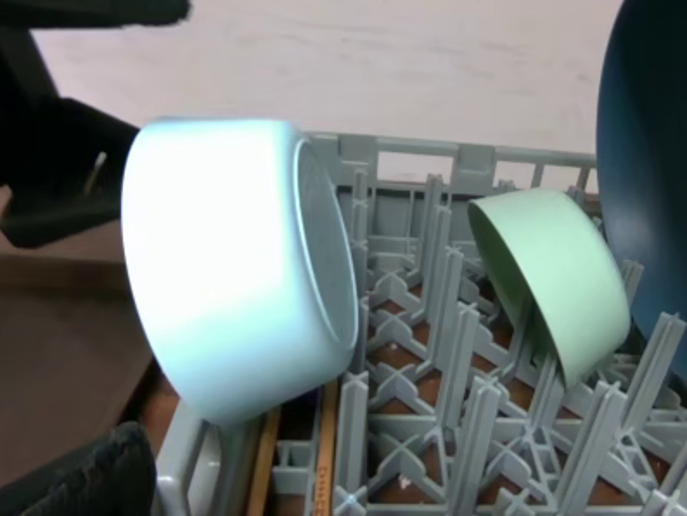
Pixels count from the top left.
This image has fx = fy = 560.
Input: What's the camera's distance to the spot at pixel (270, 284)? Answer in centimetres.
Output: 15.8
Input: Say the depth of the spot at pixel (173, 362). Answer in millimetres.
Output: 162
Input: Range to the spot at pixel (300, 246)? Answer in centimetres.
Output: 16.2
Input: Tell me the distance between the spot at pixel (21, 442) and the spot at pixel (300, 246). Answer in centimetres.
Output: 22.2
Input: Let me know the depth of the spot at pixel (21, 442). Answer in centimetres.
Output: 29.9
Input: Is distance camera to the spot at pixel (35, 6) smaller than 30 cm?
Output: Yes
